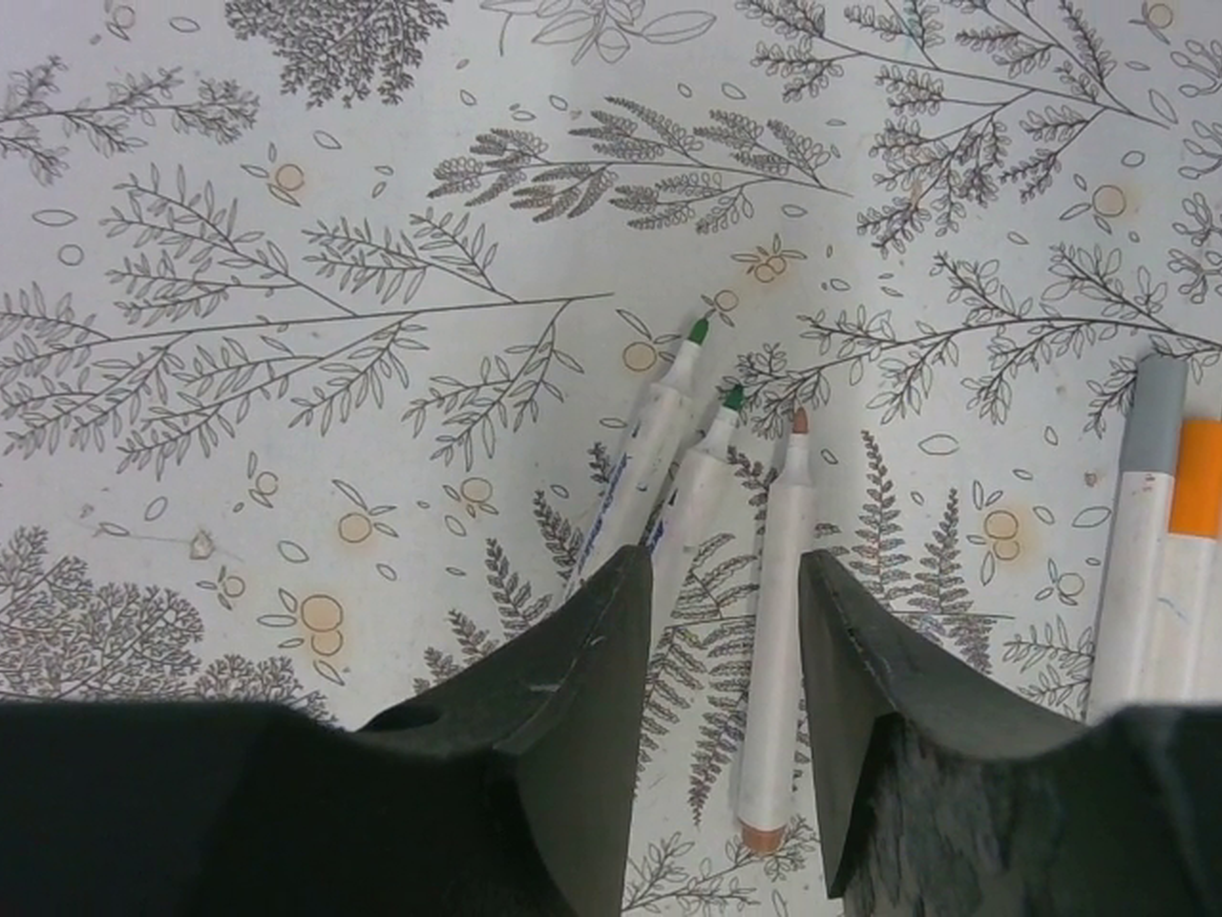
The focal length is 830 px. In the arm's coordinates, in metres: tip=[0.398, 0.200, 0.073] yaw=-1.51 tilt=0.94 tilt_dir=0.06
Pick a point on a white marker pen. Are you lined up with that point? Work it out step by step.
White marker pen: at (1146, 482)
Spot straight below the gripper: (727, 555)
Offset right in the image ≈ 0.108 m
Offset up in the image ≈ 0.019 m
Image right, in the arm's axes = (cos(yaw), sin(yaw)) = (cos(-1.51), sin(-1.51)) = (0.061, -0.998)
Image up, in the arm's axes = (-sin(yaw), cos(yaw)) = (0.998, 0.061)
Move = offset right × image right + offset up × image up = 0.108 × (0.061, -0.998) + 0.019 × (0.998, 0.061) = (0.026, -0.107) m
Goal = tip + move = (0.398, 0.200) + (0.026, -0.107) = (0.424, 0.093) m
Length of the move = √(0.026² + (-0.107)²) = 0.110 m
Lined up (within 0.02 m)? 0.110 ≥ 0.02, so no
